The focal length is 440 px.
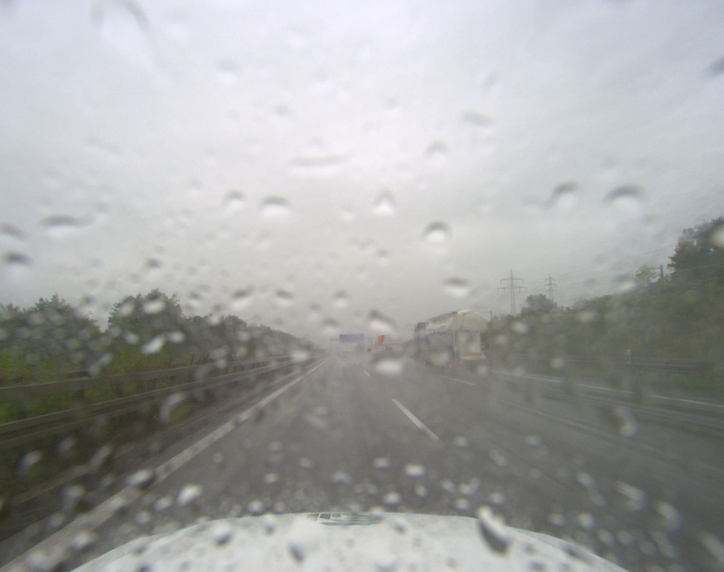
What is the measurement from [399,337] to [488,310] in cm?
602

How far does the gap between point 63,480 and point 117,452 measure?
4.54 ft

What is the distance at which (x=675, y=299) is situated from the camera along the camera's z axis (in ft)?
88.7

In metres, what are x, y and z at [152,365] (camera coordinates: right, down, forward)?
(-4.92, 1.84, 9.81)

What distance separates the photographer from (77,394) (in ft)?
23.2

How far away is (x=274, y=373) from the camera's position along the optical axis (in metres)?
25.1

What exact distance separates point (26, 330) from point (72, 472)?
1659 inches

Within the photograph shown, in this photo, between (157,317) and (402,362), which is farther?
(157,317)

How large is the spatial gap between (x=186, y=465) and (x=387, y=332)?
23987 mm

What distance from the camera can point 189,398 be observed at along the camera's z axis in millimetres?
11855

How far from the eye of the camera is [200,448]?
6554 millimetres

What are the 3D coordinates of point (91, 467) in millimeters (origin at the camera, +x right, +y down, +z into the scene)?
(-3832, 2522, 5681)

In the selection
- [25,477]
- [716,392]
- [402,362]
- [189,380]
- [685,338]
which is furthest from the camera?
[402,362]

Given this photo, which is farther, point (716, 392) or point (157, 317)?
point (157, 317)

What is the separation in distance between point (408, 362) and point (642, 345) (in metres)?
12.8

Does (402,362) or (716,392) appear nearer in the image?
(716,392)

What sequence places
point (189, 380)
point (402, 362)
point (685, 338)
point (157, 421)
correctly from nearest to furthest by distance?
point (157, 421), point (189, 380), point (685, 338), point (402, 362)

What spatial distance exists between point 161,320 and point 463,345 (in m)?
59.1

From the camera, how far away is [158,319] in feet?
231

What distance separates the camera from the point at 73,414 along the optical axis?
608cm

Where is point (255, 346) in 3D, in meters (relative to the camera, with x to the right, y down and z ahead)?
(-5.31, 2.94, 21.03)

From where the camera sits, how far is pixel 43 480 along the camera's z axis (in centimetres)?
500

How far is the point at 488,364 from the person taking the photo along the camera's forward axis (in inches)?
1011
